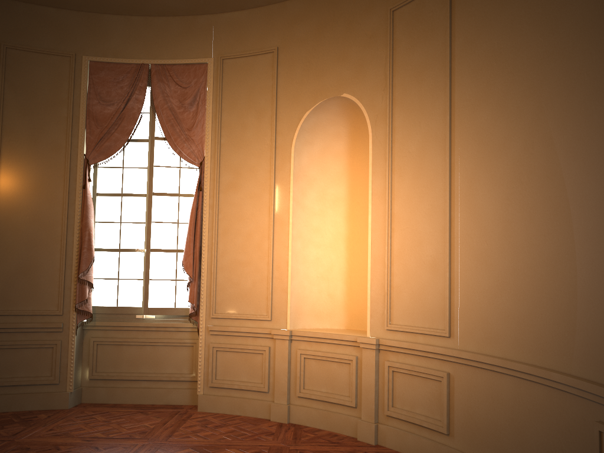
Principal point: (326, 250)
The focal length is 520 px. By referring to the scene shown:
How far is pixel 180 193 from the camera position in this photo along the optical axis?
5.81m

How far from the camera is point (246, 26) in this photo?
559 centimetres

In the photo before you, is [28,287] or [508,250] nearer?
[508,250]

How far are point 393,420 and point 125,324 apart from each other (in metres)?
3.14

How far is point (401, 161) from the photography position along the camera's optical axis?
14.5 ft

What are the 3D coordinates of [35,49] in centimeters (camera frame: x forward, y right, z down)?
(553, -307, -213)

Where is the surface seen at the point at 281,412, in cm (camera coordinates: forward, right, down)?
(505, -43, 156)

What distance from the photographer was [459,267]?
12.6ft

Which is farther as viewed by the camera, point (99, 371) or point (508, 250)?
point (99, 371)

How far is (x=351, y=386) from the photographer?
15.3 feet

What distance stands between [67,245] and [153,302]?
3.52ft

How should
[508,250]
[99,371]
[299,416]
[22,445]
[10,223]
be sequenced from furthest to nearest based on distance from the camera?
1. [99,371]
2. [10,223]
3. [299,416]
4. [22,445]
5. [508,250]

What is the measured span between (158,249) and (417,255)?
298 cm

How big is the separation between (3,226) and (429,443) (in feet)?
15.3

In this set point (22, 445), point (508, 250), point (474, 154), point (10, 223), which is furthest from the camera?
point (10, 223)

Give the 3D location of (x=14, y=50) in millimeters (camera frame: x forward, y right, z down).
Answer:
(5480, -3265, -2098)

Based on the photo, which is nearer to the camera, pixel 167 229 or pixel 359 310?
pixel 359 310

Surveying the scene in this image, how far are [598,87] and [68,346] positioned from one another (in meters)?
5.30

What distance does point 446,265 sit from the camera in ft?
12.9

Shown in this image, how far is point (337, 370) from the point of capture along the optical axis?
15.8 ft

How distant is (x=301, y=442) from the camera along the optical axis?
4.43 metres

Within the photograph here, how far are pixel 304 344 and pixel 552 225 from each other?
2755 millimetres

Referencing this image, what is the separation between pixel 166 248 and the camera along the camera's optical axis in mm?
5750
